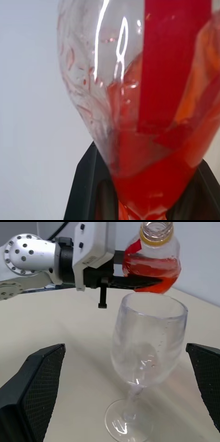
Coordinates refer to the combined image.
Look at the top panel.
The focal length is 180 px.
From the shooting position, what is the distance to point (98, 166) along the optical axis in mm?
66

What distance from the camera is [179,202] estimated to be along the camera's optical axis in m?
0.066

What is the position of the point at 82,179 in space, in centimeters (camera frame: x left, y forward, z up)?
(0.9, 6.3, -2.4)

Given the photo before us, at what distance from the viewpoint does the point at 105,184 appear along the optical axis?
0.205ft

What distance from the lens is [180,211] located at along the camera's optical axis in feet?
0.217

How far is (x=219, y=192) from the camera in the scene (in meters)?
0.061

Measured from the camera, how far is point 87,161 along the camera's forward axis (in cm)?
7.0

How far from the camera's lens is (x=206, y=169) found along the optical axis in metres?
0.068

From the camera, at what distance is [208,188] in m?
0.060

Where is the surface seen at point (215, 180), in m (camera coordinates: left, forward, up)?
(-0.040, 0.066, -0.027)

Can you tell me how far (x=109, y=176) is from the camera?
0.064 meters

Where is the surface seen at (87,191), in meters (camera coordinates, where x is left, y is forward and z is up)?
(0.007, 0.058, -0.026)
